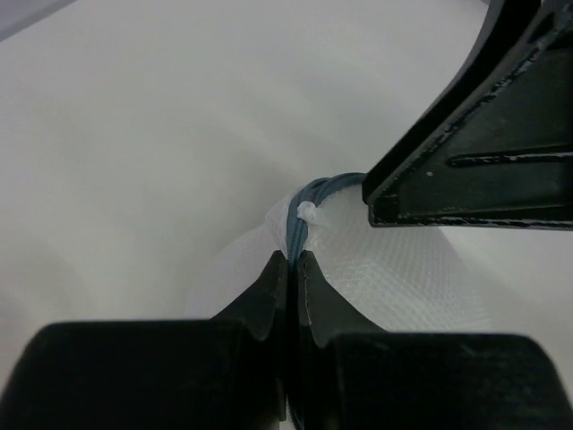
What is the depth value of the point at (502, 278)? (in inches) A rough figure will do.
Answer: 14 inches
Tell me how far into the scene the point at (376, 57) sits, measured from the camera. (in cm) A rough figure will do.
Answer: 44 centimeters
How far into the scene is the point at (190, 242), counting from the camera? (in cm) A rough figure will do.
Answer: 33 centimeters
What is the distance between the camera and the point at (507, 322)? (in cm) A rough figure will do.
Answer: 34 centimeters
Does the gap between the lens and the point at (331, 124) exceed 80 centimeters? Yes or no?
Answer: no
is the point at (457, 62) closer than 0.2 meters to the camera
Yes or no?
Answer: no
